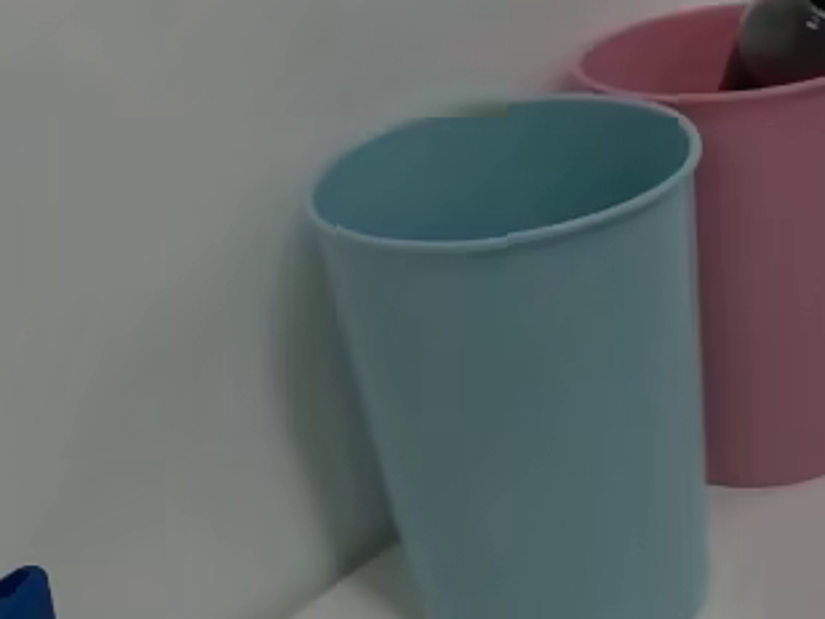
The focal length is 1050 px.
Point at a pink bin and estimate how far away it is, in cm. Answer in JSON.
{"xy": [791, 214], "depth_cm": 48.7}
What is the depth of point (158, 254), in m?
0.44
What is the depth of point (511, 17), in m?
0.54
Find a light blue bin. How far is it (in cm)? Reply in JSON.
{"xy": [524, 345], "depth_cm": 39.1}
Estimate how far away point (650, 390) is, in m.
0.42
